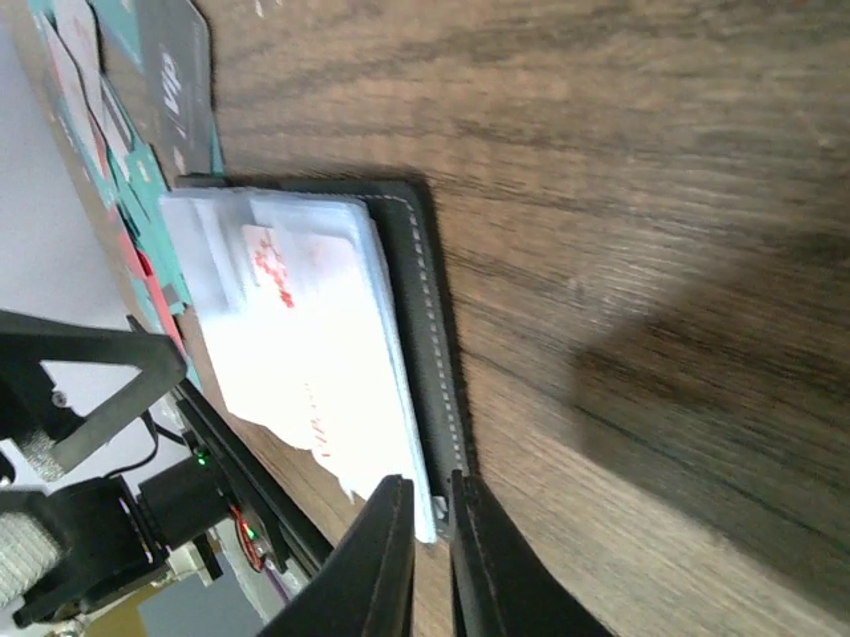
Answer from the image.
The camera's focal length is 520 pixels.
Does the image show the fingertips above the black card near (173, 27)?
No.

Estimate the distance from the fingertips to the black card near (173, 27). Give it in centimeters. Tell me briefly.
16.3 cm in a straight line.

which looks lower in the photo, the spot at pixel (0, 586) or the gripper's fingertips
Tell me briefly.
The spot at pixel (0, 586) is lower in the photo.

